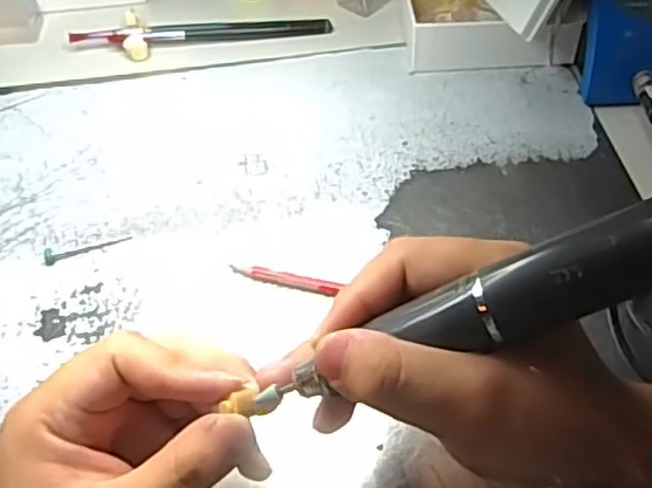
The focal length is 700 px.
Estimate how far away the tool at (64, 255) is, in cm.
41.2
